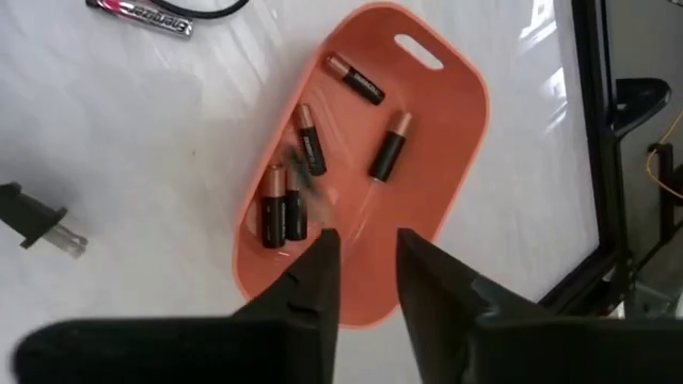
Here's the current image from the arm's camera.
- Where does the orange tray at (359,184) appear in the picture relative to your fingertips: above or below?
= above
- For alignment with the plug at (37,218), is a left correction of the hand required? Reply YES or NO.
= YES
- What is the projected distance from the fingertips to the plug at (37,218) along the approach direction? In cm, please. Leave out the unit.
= 4.3
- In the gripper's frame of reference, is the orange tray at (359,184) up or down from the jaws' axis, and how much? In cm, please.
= 2.1 down
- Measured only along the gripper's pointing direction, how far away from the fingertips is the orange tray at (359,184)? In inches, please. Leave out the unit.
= 4.9
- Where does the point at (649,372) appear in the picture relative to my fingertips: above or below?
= below
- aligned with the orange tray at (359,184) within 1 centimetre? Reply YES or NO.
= NO
